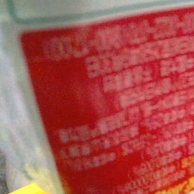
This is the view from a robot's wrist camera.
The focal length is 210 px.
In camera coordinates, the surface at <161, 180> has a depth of 2.3 in.
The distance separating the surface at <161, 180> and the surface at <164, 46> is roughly 1.5 in.
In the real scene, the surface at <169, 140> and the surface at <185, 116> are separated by 0.3 in, point to point.
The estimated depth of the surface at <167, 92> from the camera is 2.0 in.
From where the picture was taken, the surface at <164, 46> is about 1.9 in away.
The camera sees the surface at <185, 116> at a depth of 2.1 in.
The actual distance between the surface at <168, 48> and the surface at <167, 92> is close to 0.4 in.
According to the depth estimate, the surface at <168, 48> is 1.9 in from the camera.
